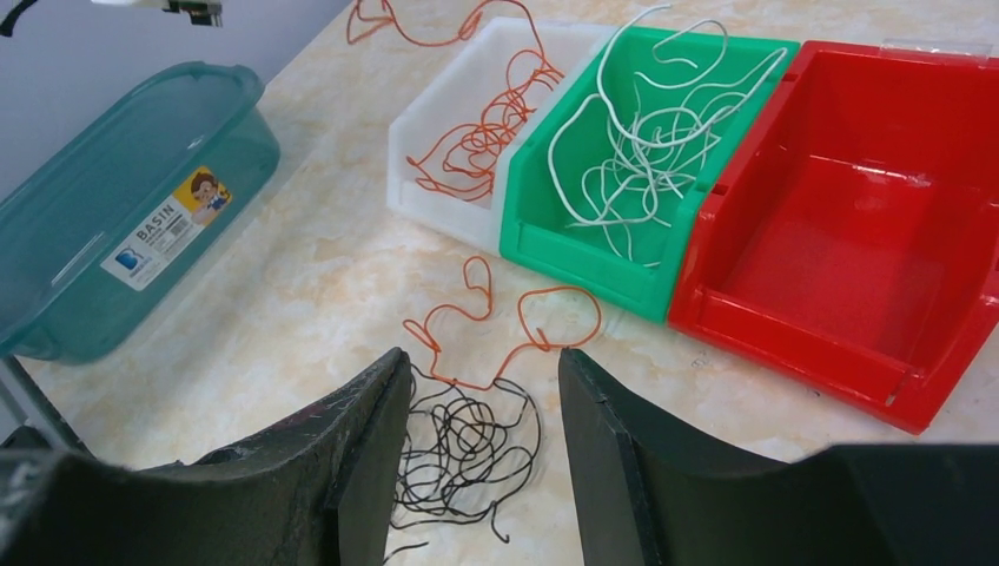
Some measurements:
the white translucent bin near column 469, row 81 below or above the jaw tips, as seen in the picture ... Above
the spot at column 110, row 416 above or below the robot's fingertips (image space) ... Below
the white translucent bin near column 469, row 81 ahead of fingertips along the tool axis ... 32 centimeters
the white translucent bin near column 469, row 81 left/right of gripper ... Left
